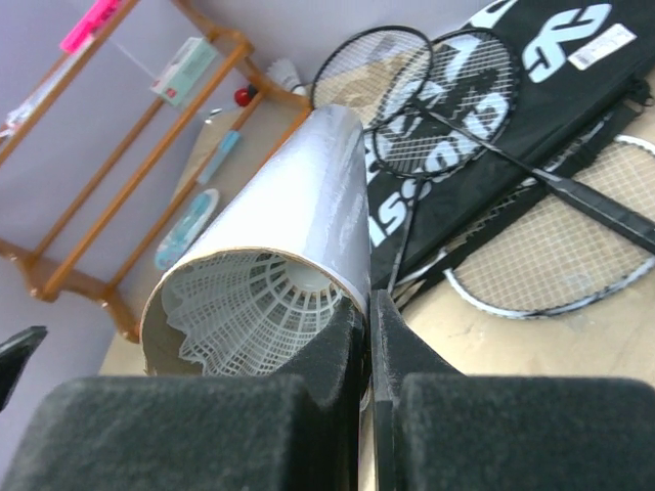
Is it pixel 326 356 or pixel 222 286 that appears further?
pixel 222 286

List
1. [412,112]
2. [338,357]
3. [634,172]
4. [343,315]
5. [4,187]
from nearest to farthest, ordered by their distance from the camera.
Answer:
[338,357] < [343,315] < [634,172] < [412,112] < [4,187]

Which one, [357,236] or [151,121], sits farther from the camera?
[151,121]

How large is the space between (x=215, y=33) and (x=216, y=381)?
31.48 inches

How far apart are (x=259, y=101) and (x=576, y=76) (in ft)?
1.92

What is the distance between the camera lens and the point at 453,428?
31 millimetres

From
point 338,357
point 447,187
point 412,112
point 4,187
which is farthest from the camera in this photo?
point 4,187

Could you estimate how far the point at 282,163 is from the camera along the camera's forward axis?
17.7 centimetres

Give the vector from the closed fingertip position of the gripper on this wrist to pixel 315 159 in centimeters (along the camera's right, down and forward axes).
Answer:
(-1.8, -5.2, 3.1)

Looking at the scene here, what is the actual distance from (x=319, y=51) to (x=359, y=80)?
0.353ft

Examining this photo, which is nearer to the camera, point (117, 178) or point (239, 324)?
point (239, 324)

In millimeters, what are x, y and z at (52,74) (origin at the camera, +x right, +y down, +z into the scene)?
(-386, -242, 668)

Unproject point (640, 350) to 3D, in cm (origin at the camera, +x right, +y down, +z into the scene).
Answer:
(26.3, 8.8, 34.6)

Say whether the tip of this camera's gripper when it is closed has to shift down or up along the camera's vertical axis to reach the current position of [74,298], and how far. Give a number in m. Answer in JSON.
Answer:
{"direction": "down", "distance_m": 0.076}

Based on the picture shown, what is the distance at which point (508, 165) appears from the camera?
1.530 feet

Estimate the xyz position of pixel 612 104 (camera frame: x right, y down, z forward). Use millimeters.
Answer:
(293, -145, 429)

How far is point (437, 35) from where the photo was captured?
2.266ft

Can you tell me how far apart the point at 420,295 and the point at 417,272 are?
2.6 centimetres

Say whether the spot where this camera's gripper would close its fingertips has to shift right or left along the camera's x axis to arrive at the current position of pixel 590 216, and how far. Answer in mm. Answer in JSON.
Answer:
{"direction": "right", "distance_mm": 230}

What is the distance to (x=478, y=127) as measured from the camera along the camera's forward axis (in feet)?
1.72

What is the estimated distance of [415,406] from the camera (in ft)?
0.11

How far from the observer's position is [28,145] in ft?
2.54

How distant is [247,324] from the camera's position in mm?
163

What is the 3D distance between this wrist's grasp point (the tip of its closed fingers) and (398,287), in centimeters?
35.8

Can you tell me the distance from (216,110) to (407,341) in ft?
3.19

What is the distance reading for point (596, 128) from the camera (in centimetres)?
43.3

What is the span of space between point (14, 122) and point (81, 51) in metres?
0.14
